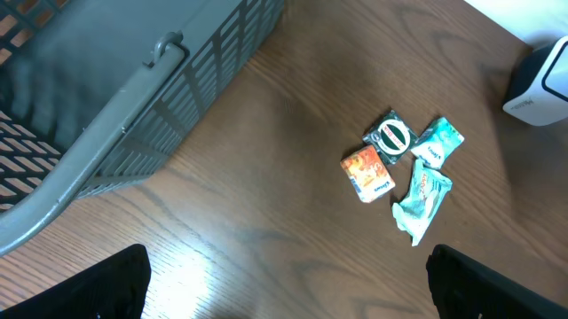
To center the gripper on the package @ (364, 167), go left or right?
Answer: Right.
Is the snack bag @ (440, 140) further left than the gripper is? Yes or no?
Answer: No.
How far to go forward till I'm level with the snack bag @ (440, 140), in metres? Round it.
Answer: 0.35 metres.
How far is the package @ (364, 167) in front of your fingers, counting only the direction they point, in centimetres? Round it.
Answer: 31 centimetres.
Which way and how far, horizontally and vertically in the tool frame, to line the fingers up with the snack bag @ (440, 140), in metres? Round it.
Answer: 0.24 metres to the right; 0.10 metres down.
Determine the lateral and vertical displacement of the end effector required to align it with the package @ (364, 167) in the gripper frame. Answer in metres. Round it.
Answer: 0.12 metres to the right; 0.13 metres down.
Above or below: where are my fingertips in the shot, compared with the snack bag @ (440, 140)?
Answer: Below.
